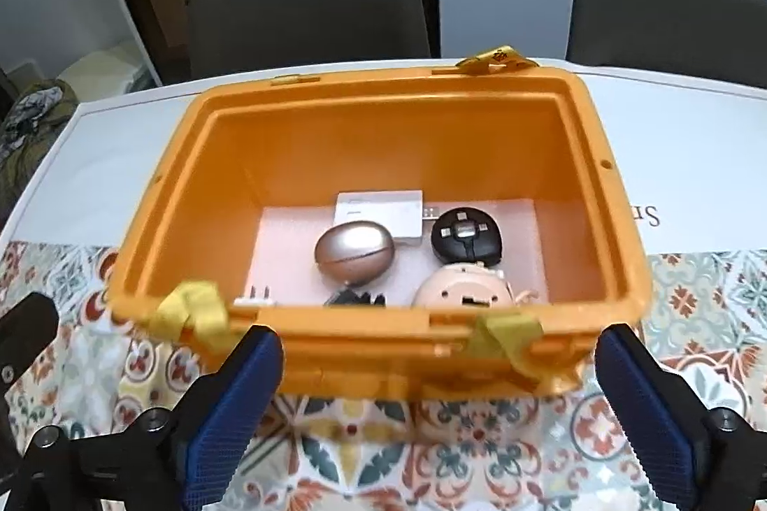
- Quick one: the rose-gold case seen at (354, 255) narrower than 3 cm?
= No.
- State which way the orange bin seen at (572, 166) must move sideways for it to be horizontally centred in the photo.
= left
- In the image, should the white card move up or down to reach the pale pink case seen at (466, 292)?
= down
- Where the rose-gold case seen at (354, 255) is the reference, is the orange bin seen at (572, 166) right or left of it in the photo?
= right
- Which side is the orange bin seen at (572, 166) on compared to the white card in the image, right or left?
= right
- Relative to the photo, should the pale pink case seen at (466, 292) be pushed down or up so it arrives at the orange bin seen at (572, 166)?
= up
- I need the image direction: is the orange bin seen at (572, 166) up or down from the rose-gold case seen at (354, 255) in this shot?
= up
